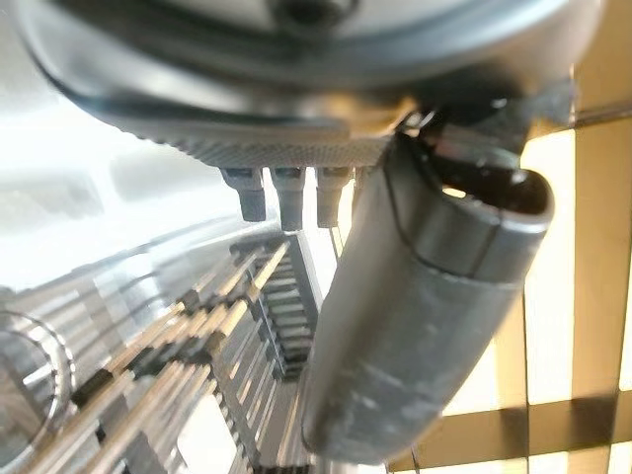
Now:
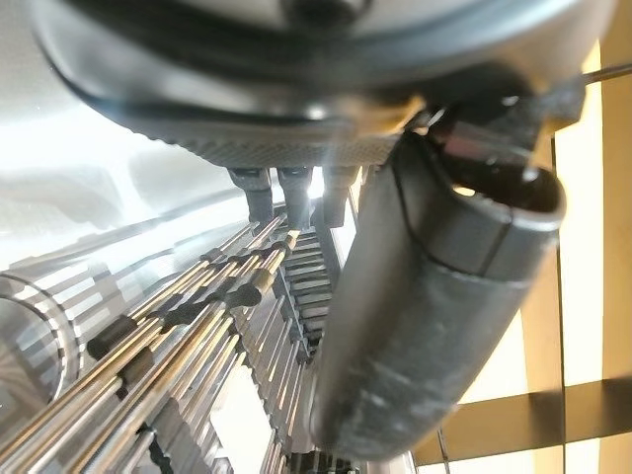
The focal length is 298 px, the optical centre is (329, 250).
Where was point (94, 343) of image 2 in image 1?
[77, 395]
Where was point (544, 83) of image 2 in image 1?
on the gripper
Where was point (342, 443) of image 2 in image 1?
on the gripper
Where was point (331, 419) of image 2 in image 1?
on the gripper
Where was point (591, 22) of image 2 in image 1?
on the gripper
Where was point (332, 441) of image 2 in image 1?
on the gripper
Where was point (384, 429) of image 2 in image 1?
on the gripper
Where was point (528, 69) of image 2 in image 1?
on the gripper
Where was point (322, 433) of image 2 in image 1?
on the gripper
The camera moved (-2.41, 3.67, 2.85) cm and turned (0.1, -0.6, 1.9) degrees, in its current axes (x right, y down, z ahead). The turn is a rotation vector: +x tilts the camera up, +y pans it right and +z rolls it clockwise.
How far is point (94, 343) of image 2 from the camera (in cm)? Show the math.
Same point in image 1: (77, 395)
Lens distortion: small
Without the rotation = (77, 395) rotated by (-0.1, 0.6, -1.9) degrees = (87, 403)
Disparity in y = 403 - 343 = 60 px
Pixels from centre = 403 - 250 = 153 px
Depth = (focal length * move down - pixels from centre * move ahead) / disparity = (298 * 3.67 - 153 * 2.85) / 60 = (1093.66 - 436.05) / 60 = 657.61 / 60 = 11.0 cm
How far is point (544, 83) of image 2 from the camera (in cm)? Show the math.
Same point in image 1: it moves with the camera, so can't triangulate
Depth ~ 4.7 cm
